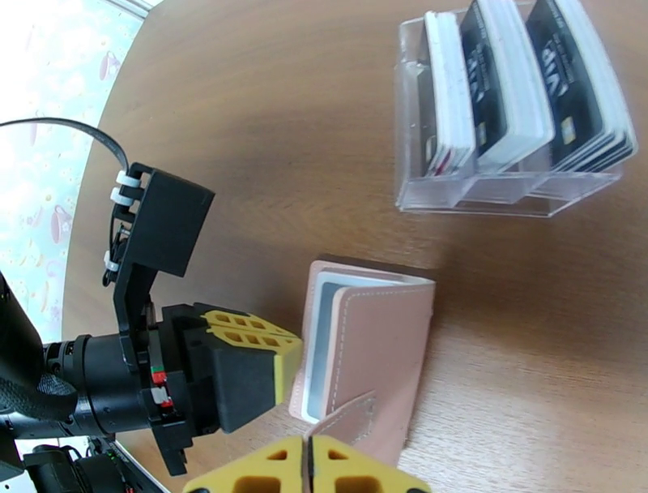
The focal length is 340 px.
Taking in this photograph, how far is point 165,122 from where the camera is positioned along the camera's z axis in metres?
0.322

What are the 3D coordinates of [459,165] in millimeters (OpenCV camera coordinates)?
(63, -46, 136)

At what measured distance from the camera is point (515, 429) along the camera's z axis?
0.150 meters

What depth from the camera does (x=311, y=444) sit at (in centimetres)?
7.9

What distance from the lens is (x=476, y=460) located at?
0.158 m

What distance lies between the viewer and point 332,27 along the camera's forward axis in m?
0.225

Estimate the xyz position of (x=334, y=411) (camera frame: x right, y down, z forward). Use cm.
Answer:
(0.6, 4.7, 10.6)

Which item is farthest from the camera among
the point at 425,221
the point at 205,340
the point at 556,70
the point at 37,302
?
the point at 37,302

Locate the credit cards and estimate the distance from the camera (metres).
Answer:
(571, 81), 0.088 metres

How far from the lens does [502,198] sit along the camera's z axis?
15.0 cm

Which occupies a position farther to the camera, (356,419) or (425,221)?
(425,221)

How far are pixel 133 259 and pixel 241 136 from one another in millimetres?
167

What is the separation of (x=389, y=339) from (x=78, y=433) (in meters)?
0.181

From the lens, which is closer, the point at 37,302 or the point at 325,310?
the point at 325,310

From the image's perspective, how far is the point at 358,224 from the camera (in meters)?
0.207

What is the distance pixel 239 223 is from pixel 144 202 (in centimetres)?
12.7

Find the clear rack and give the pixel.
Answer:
(501, 195)

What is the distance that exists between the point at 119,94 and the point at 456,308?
536mm

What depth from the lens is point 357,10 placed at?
0.705 feet
